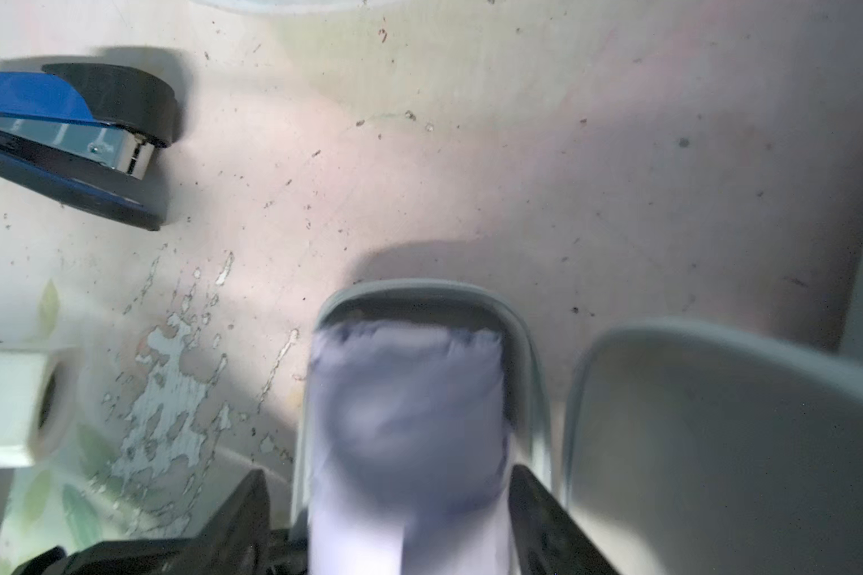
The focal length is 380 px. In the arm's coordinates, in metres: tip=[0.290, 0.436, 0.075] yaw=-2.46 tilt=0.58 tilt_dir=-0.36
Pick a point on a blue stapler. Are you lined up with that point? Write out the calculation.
Blue stapler: at (67, 129)
Where the gripper would land: (428, 408)
Offset right in the picture: about -0.157 m
Offset up in the picture: about 0.109 m
Picture right, in the arm's axes = (cos(yaw), sin(yaw)) = (cos(-2.46), sin(-2.46)) = (-0.777, -0.630)
Picture up, in the arm's axes = (-sin(yaw), cos(yaw)) = (0.630, -0.777)
Move = offset right * picture right + offset up * picture up = -0.157 * (-0.777, -0.630) + 0.109 * (0.630, -0.777) = (0.191, 0.014) m
New position = tip + move = (0.290, 0.436) + (0.191, 0.014) = (0.481, 0.450) m
Distance to move = sqrt(0.191^2 + 0.014^2) = 0.192 m
Lined up (within 0.02 m)? 0.192 >= 0.02, so no
